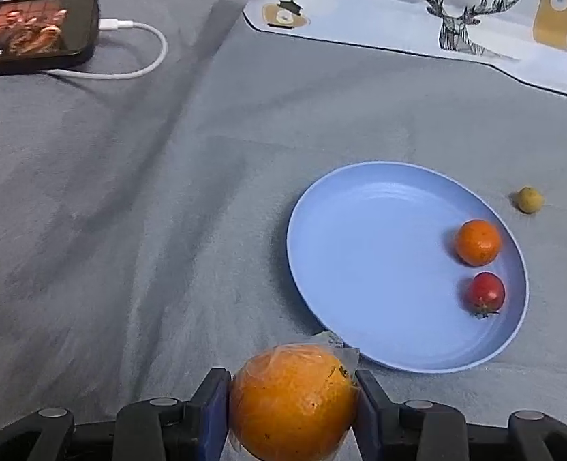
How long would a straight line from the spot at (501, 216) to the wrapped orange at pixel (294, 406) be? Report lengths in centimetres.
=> 39.5 cm.
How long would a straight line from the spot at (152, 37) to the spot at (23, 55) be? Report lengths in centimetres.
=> 8.6 cm.
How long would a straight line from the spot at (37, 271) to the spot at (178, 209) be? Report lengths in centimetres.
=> 17.0 cm.
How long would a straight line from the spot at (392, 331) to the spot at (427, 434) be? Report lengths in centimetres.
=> 28.2 cm.
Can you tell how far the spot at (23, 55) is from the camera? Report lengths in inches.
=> 10.5 in.
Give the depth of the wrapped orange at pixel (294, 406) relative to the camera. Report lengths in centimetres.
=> 11.8 cm.
